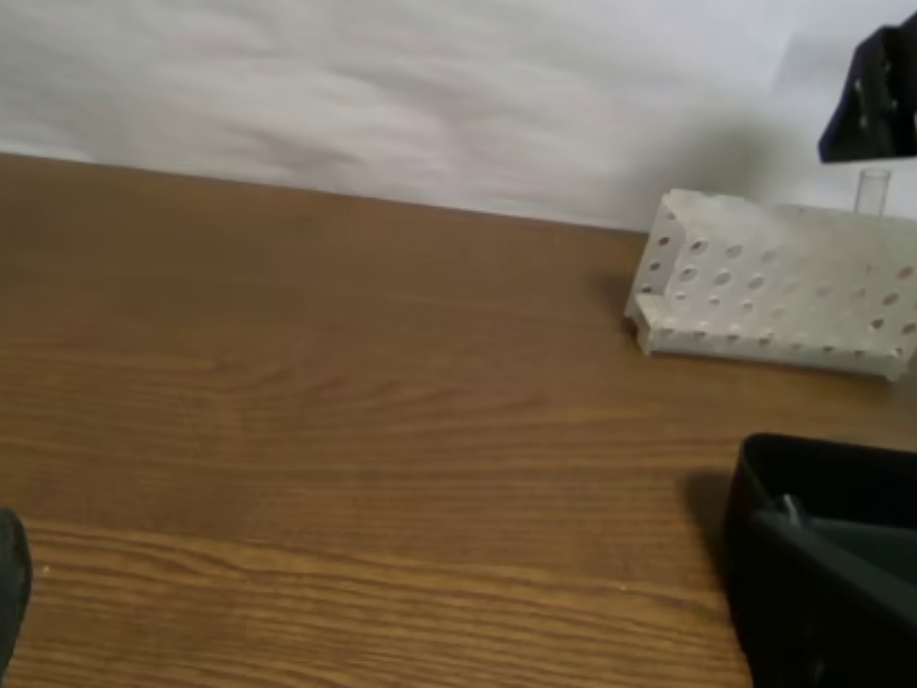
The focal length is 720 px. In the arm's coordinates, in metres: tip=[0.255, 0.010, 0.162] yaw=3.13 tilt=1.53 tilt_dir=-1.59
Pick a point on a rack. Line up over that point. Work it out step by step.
Rack: at (789, 287)
Spot straight below the gripper: below the image
Offset right in the image ≈ 0.255 m
Offset up in the image ≈ 0.346 m
Image right, in the arm's axes = (cos(yaw), sin(yaw)) = (cos(3.13), sin(3.13)) = (-1.000, 0.012)
Image up, in the arm's axes = (-sin(yaw), cos(yaw)) = (-0.012, -1.000)
Move = offset right × image right + offset up × image up = 0.255 × (-1.000, 0.012) + 0.346 × (-0.012, -1.000) = (-0.259, -0.343) m
Target = tip + move = (0.255, 0.010) + (-0.259, -0.343) = (-0.004, -0.333) m
Distance to move = √((-0.259)² + (-0.343)²) = 0.430 m
Lined up before the move (within 0.02 m)? 0.430 ≥ 0.02, so no
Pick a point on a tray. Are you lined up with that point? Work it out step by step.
Tray: at (889, 533)
Spot straight below the gripper: below the image
Offset right in the image ≈ 0.262 m
Offset up in the image ≈ 0.198 m
Image right, in the arm's axes = (cos(yaw), sin(yaw)) = (cos(3.13), sin(3.13)) = (-1.000, 0.012)
Image up, in the arm's axes = (-sin(yaw), cos(yaw)) = (-0.012, -1.000)
Move = offset right × image right + offset up × image up = 0.262 × (-1.000, 0.012) + 0.198 × (-0.012, -1.000) = (-0.264, -0.195) m
Target = tip + move = (0.255, 0.010) + (-0.264, -0.195) = (-0.009, -0.185) m
Distance to move = √((-0.264)² + (-0.195)²) = 0.328 m
Lined up (within 0.02 m)? 0.328 ≥ 0.02, so no
